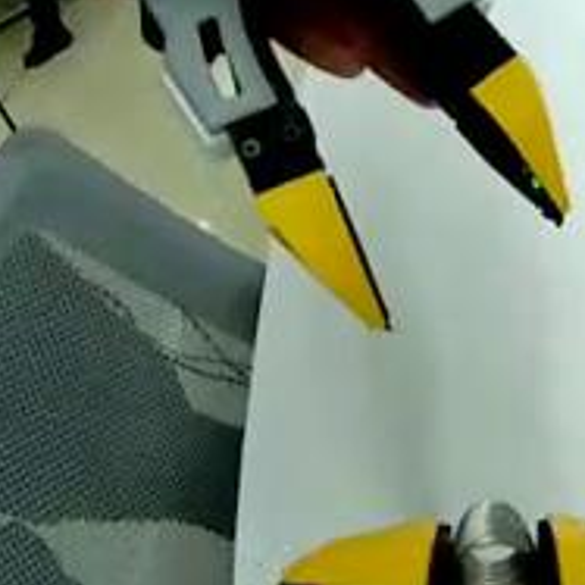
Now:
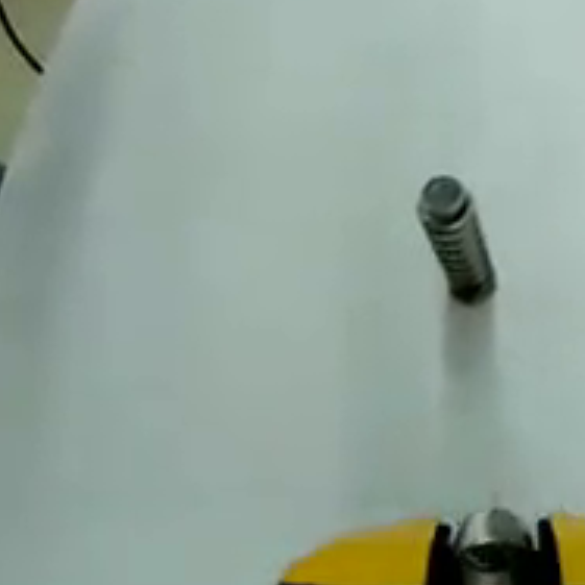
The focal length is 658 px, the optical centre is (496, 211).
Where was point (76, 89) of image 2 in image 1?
hidden
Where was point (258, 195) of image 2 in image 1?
[554, 287]
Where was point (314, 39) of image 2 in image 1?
[567, 156]
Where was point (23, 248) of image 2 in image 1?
[306, 339]
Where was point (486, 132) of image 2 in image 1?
out of view
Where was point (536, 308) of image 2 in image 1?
out of view
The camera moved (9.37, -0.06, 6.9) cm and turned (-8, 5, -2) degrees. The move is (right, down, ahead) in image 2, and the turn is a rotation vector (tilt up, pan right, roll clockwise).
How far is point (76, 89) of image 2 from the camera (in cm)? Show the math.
In image 1: hidden, so can't triangulate
Estimated depth ~ 29.7 cm
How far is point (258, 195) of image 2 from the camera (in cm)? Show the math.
In image 1: (554, 287)
Lens distortion: too large to triangulate
Estimated depth ~ 24.8 cm
